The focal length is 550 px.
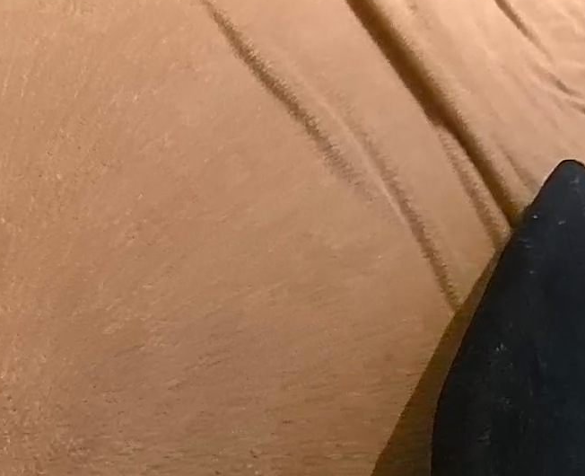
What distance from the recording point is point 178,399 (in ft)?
0.461

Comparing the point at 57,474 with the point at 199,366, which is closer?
the point at 57,474

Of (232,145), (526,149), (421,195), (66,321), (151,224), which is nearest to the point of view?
(66,321)

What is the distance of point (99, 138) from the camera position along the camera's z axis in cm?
17.3

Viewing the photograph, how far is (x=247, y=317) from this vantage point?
0.165m

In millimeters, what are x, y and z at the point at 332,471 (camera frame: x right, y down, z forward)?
(10, 67, 149)

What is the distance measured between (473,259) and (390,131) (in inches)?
2.83

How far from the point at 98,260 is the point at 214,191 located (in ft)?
0.161

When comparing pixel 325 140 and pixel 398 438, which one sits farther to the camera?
pixel 325 140

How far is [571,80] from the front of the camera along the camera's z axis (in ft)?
1.491

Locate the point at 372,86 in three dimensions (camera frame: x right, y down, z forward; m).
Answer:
(0.035, -0.076, 0.268)

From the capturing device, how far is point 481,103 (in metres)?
0.318

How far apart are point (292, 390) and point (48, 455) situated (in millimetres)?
74

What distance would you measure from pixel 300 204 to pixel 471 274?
85 millimetres

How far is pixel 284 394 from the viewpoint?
0.156 meters

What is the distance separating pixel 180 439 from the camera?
0.441 ft

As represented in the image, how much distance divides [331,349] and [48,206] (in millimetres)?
101

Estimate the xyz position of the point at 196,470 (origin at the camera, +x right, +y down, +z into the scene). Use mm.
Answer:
(-27, 57, 131)

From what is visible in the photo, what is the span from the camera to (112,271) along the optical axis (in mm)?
152

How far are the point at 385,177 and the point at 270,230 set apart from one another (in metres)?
0.071

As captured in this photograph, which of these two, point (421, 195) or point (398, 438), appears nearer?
point (398, 438)

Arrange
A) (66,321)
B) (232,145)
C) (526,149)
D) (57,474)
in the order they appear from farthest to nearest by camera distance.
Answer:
1. (526,149)
2. (232,145)
3. (66,321)
4. (57,474)

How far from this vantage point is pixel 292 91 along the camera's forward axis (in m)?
0.233
